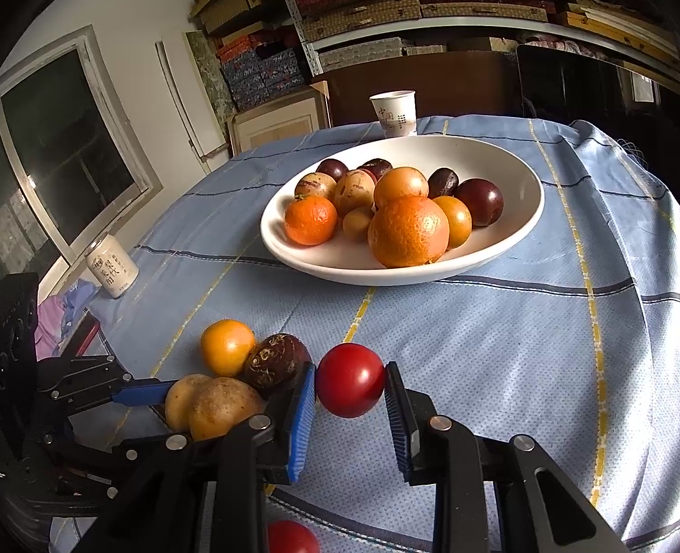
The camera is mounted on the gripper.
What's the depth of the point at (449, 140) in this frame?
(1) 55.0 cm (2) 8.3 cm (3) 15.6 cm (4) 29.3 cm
4
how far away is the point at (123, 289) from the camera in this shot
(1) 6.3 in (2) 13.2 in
2
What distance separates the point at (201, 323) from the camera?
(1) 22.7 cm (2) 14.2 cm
1
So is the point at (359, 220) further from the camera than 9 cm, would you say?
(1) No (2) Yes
2
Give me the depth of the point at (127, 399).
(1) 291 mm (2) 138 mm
2
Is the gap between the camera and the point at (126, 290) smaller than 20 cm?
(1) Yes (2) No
2
